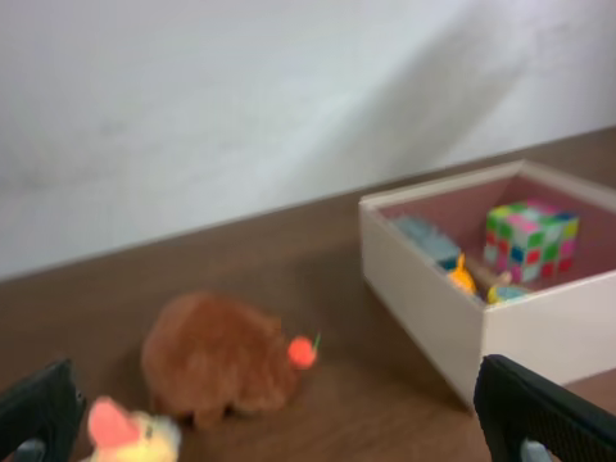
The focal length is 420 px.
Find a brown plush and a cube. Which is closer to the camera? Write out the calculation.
Brown plush: at (217, 366), depth: about 28.5 cm
Cube: at (530, 229), depth: about 38.6 cm
Comparison: 28.5 < 38.6
Closer: brown plush
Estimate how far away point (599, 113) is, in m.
0.762
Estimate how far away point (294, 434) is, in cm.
29.4
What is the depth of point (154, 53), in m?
0.521
